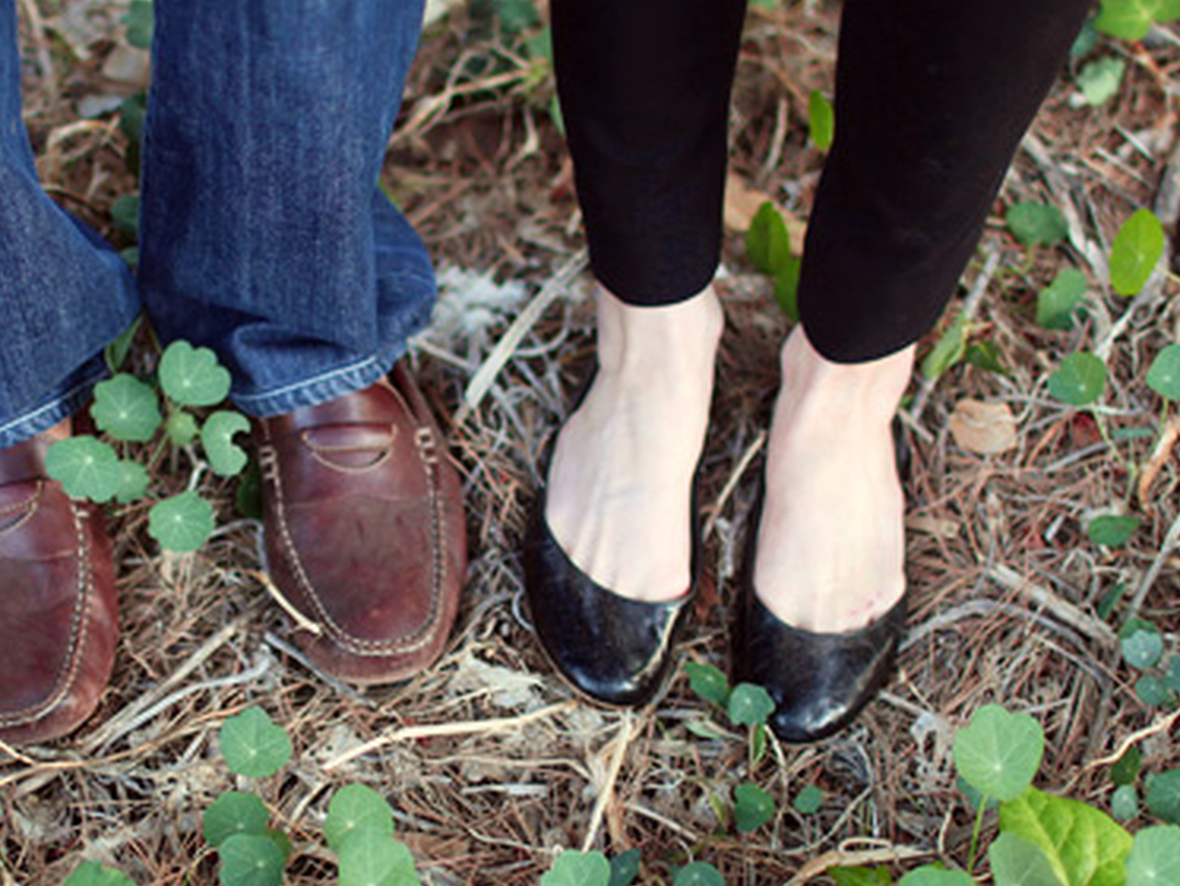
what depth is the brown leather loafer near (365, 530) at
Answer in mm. 1007 millimetres
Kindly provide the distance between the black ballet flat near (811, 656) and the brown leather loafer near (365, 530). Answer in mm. 237 millimetres
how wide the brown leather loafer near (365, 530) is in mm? 105 millimetres
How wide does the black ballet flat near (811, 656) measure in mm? 83 millimetres
